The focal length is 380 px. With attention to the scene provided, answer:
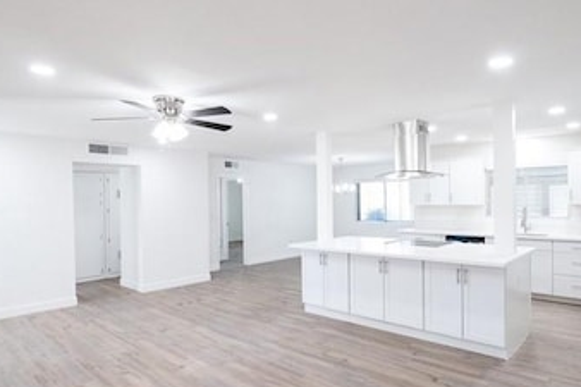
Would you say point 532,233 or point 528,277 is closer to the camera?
point 528,277

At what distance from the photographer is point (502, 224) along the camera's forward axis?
3.95m

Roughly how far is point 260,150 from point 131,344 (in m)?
4.56

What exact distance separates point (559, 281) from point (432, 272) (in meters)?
2.78

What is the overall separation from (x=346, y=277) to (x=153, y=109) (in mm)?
2920

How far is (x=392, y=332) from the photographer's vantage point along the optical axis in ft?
14.2

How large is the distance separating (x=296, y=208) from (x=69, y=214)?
18.8ft

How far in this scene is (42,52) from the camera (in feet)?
8.59

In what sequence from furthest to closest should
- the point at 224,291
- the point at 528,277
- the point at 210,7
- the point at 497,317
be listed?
the point at 224,291 > the point at 528,277 > the point at 497,317 > the point at 210,7

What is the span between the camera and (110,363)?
3717mm

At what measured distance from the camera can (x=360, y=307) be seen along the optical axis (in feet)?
15.1

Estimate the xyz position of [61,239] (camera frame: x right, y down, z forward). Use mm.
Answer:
(-3460, 716, 5992)

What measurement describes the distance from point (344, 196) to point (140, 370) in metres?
7.94

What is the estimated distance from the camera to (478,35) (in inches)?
92.4

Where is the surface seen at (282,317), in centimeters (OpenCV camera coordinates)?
(-8, 165, 506)

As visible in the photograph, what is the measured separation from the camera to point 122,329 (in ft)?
15.7

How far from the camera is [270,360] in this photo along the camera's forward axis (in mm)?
3666

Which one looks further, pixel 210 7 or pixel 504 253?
pixel 504 253

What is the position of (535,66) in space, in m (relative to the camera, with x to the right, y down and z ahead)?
(1.89, -0.97, 2.88)

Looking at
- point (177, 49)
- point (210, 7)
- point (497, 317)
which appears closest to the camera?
point (210, 7)

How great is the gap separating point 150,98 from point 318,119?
6.63ft

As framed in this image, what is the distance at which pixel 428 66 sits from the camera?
291cm
